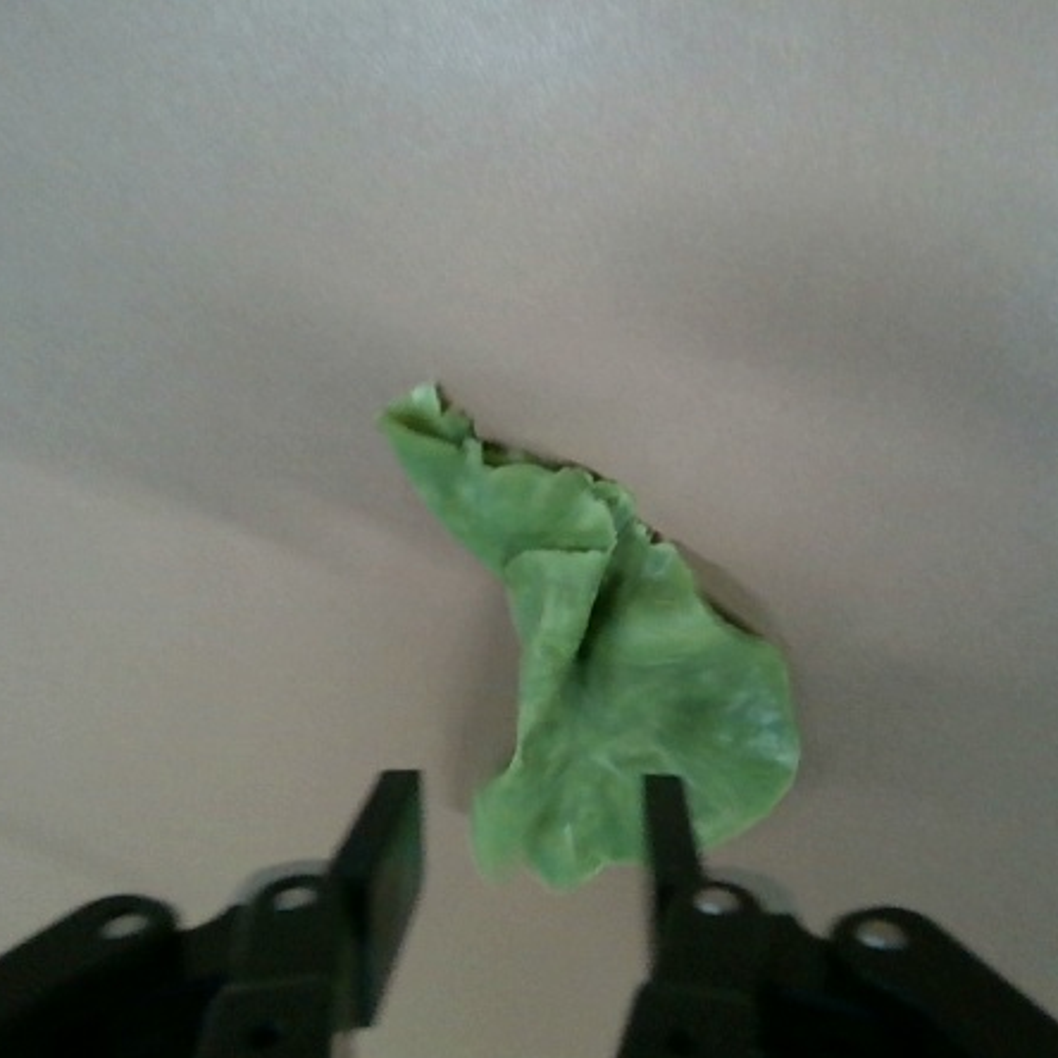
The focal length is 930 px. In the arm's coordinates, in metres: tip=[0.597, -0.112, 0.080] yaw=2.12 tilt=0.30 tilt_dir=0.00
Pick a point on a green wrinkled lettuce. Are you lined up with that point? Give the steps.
Green wrinkled lettuce: pixel (639, 682)
Where the gripper would land: (593, 645)
Offset right in the picture ~ 0.011 m
Offset up in the picture ~ -0.010 m
Picture right, in the arm's axes = (cos(yaw), sin(yaw)) = (cos(2.12), sin(2.12)) = (-0.522, 0.853)
Picture up, in the arm's axes = (-sin(yaw), cos(yaw)) = (-0.853, -0.522)
Move = offset right * picture right + offset up * picture up = 0.011 * (-0.522, 0.853) + (-0.010) * (-0.853, -0.522) = (0.003, 0.015) m
Goal = tip + move = (0.597, -0.112) + (0.003, 0.015) = (0.600, -0.097) m
Length of the move = sqrt(0.003**2 + 0.015**2) = 0.015 m
Lined up (within 0.02 m)? 0.015 < 0.02, so yes
